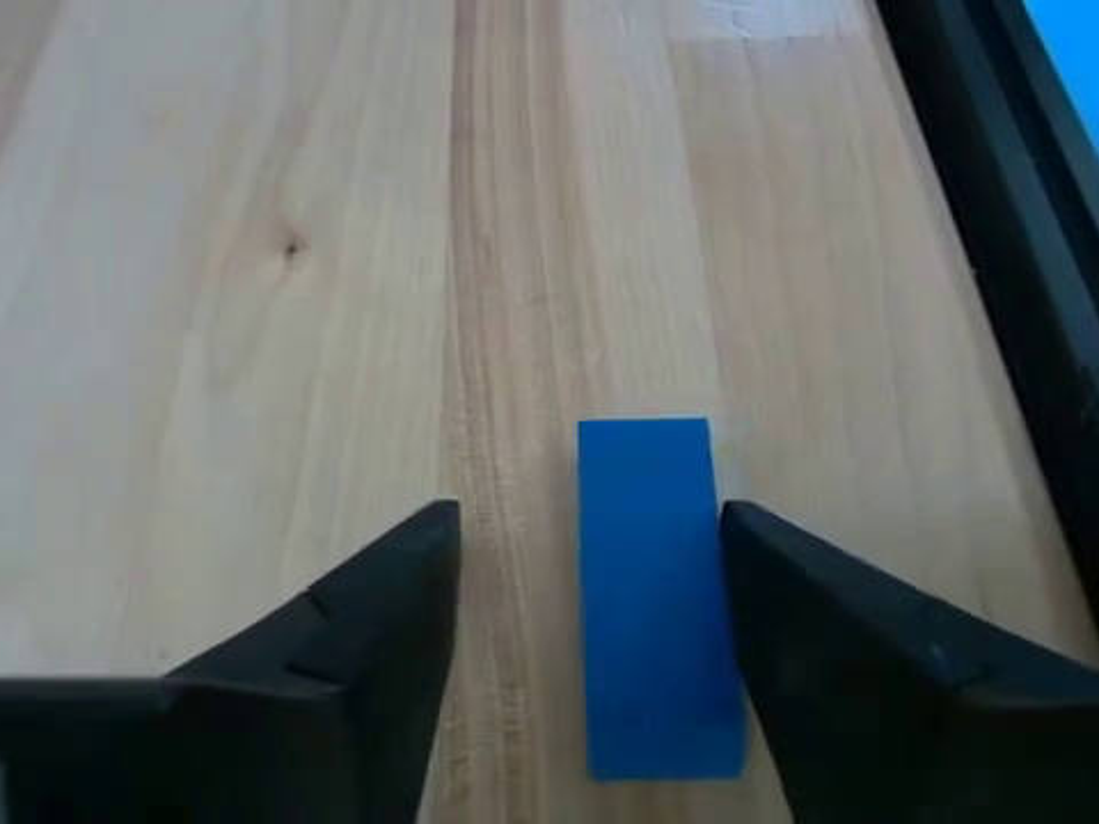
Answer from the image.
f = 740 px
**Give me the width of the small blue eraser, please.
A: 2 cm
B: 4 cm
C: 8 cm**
A: 2 cm

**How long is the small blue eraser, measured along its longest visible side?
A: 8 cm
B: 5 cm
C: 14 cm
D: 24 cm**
B: 5 cm

